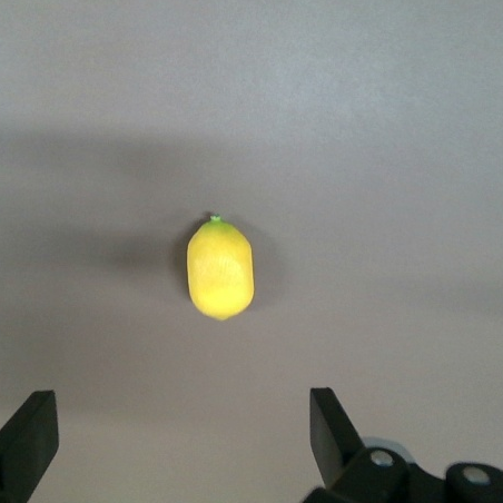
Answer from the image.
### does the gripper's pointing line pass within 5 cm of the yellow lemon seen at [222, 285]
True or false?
true

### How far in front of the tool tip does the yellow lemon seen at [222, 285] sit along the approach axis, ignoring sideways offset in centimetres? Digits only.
18.5

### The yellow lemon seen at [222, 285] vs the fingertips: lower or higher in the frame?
higher

